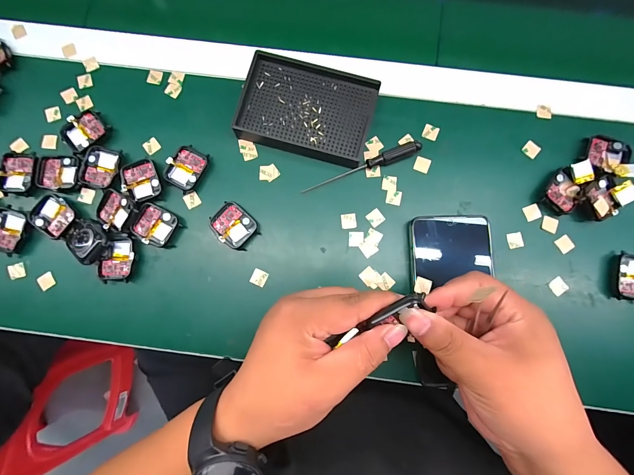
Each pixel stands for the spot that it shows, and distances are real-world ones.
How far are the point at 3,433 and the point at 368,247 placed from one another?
2.348 ft

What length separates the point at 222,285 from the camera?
1.000ft

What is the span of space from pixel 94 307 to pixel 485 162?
17.12 inches

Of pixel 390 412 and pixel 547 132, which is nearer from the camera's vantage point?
pixel 390 412

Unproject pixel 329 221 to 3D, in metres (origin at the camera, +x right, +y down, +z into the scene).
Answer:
(0.013, -0.018, 0.314)

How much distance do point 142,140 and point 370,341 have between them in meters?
0.314

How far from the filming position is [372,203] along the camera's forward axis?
0.315m

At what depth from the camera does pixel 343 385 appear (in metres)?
0.187

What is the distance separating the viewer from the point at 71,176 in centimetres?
31.5

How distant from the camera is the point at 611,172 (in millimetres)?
302

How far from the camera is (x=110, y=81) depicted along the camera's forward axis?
1.108 ft

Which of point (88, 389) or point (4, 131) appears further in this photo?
point (88, 389)

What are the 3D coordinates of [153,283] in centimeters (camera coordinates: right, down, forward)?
(-17.0, 4.8, 30.9)

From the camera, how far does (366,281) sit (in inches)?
11.96

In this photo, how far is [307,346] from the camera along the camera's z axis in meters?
0.190

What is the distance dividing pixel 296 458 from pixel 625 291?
345 mm

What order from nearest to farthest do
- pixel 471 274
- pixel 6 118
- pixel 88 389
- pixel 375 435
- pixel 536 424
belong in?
pixel 536 424, pixel 471 274, pixel 375 435, pixel 6 118, pixel 88 389

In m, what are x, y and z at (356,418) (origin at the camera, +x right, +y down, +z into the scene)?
(0.035, 0.161, 0.263)

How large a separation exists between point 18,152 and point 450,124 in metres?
0.469

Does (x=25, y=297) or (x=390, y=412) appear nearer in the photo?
(x=390, y=412)

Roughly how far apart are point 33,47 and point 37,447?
2.636 feet

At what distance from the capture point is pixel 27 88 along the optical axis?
1.107 ft

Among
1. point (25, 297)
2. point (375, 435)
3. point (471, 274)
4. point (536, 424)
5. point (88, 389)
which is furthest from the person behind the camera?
point (88, 389)
